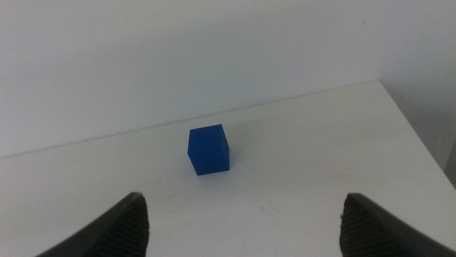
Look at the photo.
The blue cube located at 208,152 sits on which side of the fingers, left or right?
Left

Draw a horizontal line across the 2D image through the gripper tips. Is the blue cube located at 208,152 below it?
No

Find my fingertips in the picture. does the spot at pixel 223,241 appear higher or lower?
Lower

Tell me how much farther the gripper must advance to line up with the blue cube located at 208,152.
Around 0.320 m

